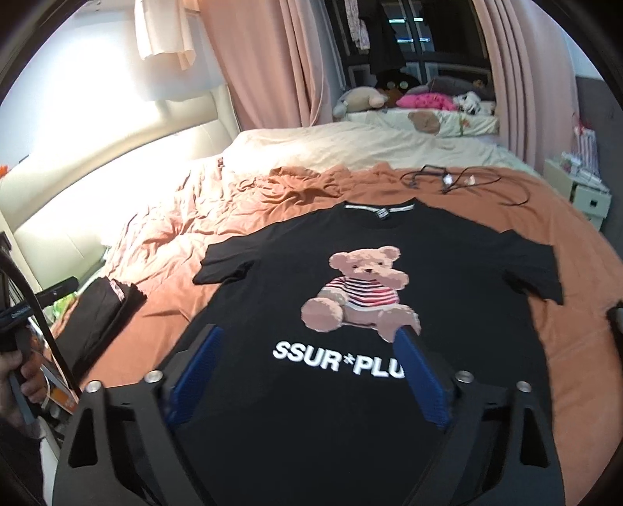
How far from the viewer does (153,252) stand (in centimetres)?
70.6

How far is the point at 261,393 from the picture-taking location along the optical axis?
28.4 cm

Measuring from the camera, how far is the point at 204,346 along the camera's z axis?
9.3 centimetres

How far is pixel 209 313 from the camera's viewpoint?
42.9cm

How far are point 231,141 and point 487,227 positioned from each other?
1496 mm

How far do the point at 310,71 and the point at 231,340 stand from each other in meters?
1.40

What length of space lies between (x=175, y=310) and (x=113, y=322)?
171mm

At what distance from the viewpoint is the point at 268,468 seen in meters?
0.19

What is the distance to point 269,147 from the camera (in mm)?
1190

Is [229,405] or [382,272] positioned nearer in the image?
[229,405]

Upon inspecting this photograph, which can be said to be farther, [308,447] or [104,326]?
[104,326]

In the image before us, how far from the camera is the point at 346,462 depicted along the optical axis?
0.19 metres

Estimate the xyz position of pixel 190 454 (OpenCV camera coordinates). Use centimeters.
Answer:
(-14.5, 23.8, 20.9)

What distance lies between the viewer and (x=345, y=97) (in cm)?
127.6

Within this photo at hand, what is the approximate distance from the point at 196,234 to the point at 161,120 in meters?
0.77

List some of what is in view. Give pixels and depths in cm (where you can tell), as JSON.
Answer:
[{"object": "folded black garment", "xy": [103, 308], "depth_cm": 46.0}, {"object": "black T-shirt", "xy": [448, 280]}, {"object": "orange bedspread", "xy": [487, 195], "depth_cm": 54.3}]

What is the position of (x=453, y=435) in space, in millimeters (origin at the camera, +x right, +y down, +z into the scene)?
(40, 47, 46)
